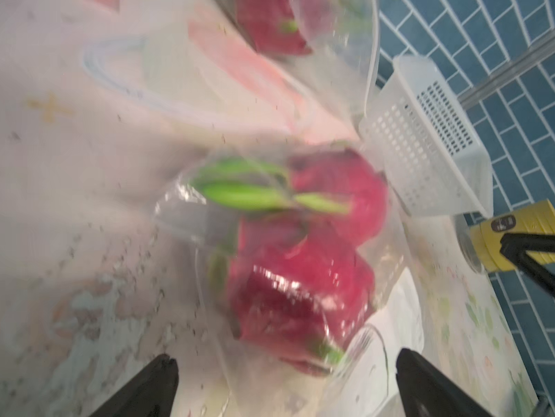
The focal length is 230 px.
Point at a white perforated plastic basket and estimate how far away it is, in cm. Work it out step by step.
Pixel: (415, 123)
Edge pixels: (387, 81), (467, 212)
Size in pixels = √((467 − 387)² + (212 − 81)²) = 153 px
Real size ≈ 22.2 cm
Depth = focal length × real size / size in pixels = 230 × 22.2 / 153 = 33.4 cm
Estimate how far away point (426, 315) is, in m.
0.350
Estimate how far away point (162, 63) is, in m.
0.227
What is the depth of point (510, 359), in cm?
48.7
